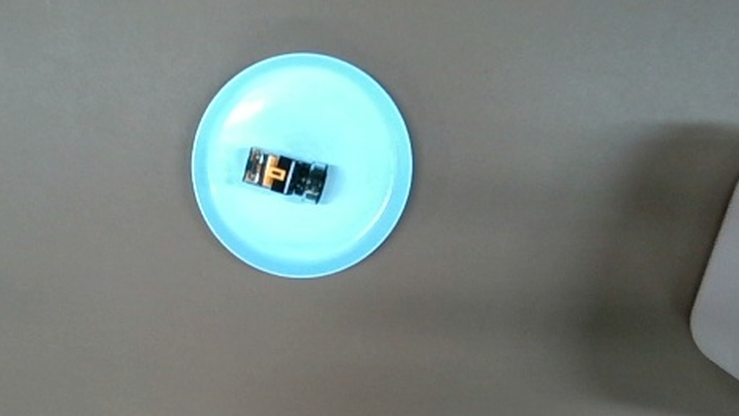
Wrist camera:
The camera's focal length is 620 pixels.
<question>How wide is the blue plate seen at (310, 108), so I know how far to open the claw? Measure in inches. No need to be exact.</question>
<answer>7 in</answer>
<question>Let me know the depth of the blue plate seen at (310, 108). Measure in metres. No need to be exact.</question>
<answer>0.51 m</answer>
